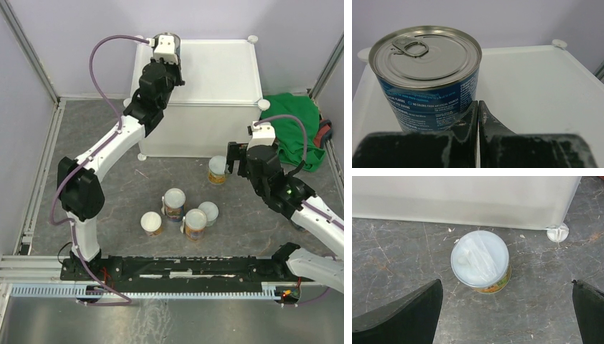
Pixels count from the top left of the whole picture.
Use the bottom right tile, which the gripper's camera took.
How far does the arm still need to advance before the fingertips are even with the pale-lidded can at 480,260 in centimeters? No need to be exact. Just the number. 10
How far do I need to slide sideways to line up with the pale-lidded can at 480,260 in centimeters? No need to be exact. 3 left
